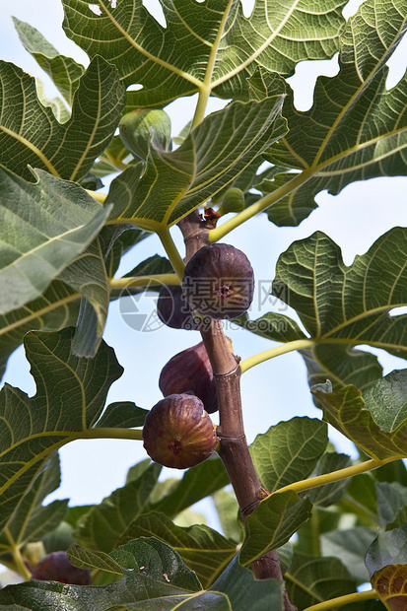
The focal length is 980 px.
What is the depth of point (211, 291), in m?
0.588
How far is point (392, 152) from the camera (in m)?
0.767
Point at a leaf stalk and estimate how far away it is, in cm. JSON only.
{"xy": [337, 475], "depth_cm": 62.2}
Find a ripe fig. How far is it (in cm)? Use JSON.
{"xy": [178, 432], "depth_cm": 57.8}
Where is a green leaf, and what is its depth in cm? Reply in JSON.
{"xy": [197, 164], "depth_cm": 56.0}
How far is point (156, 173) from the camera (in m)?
0.566
